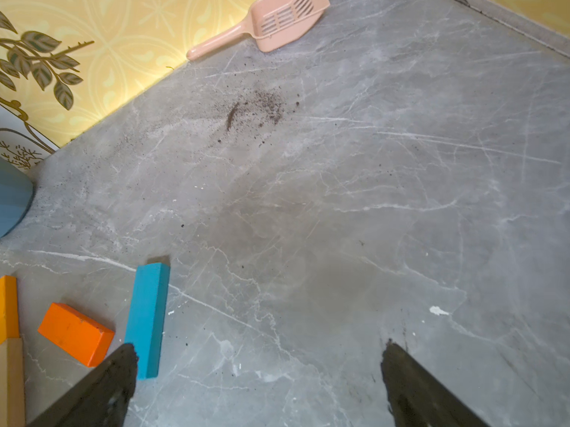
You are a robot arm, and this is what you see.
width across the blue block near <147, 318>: 1.3 inches.
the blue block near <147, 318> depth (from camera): 8.7 inches.
